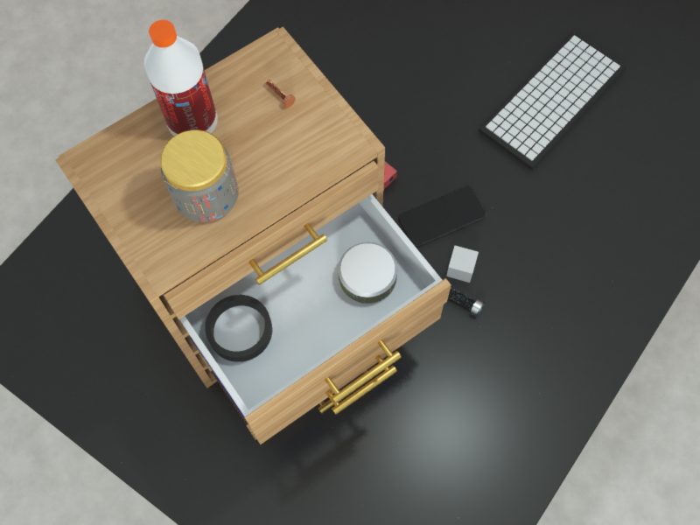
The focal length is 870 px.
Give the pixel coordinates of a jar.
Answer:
[199, 176]

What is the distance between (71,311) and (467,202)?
0.74 metres

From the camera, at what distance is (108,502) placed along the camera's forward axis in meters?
2.24

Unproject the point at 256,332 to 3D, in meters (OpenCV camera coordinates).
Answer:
(-0.133, 0.099, 1.247)

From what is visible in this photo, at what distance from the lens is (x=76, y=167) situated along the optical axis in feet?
3.82

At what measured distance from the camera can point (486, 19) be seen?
178.2 centimetres

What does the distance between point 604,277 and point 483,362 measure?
0.27 meters

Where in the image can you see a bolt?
(282, 94)

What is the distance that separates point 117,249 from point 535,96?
0.92 m

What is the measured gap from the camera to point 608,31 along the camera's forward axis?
1766 millimetres

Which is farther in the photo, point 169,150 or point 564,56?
point 564,56

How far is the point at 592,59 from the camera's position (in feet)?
5.64

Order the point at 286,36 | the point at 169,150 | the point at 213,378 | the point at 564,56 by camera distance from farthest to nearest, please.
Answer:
the point at 564,56 → the point at 213,378 → the point at 286,36 → the point at 169,150

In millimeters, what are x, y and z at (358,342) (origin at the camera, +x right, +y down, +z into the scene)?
(11, 107, 1167)

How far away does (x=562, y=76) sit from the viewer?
67.15 inches

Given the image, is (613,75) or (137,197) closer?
(137,197)

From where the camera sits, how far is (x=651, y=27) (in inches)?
69.59

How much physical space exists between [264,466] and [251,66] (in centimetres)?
64.9

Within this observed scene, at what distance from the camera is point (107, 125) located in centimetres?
268.0
